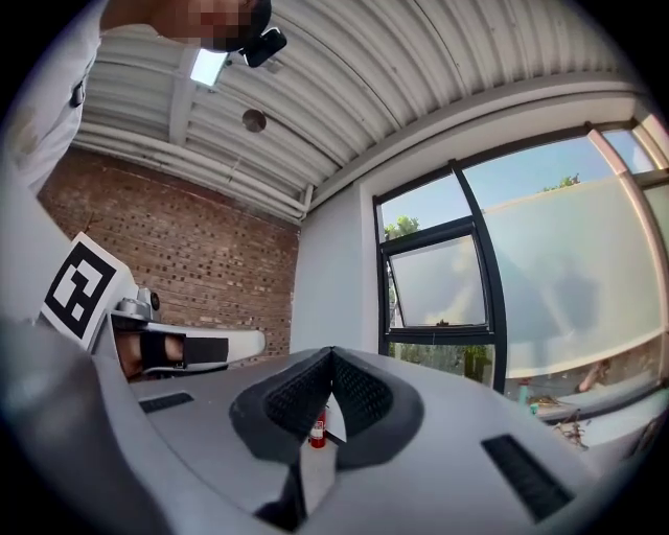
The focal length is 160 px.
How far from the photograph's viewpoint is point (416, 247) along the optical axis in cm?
130.8

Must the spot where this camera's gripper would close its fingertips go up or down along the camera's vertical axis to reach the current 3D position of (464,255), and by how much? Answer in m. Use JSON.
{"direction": "up", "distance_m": 0.170}

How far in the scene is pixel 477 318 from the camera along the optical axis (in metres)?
1.05

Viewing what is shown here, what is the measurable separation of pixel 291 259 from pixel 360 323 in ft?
4.41

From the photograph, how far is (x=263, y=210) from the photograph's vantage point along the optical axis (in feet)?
6.44

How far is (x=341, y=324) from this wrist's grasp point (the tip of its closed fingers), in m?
1.30

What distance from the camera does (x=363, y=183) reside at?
5.141ft

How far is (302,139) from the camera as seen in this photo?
4.514ft

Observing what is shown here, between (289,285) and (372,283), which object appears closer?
(372,283)

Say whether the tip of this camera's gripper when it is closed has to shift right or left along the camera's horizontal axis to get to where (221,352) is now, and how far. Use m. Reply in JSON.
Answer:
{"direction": "left", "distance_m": 0.082}

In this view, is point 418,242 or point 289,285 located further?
point 289,285

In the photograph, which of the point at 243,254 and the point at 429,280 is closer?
the point at 429,280

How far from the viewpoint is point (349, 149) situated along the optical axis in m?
1.49

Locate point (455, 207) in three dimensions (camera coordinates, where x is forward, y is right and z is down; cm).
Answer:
(115.1, 108.3, -55.4)

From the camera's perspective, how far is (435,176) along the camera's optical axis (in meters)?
1.28

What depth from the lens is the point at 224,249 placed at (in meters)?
1.54

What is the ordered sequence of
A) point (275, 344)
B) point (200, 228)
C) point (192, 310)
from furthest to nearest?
point (275, 344), point (200, 228), point (192, 310)

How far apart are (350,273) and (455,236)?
933mm

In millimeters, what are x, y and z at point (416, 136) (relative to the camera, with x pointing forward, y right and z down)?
(1049, 729, -1172)

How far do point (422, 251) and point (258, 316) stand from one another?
6.074ft

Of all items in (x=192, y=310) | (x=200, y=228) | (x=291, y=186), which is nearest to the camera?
(x=192, y=310)

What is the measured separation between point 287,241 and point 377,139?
1.66 meters

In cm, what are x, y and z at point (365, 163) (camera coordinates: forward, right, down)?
(141.9, 32.3, -108.2)

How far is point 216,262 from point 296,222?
1.19m

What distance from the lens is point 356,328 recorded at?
1.20 metres

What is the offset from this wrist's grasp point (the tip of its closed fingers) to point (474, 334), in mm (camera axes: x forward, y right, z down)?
(702, 949, 386)

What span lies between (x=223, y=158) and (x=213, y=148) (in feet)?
0.54
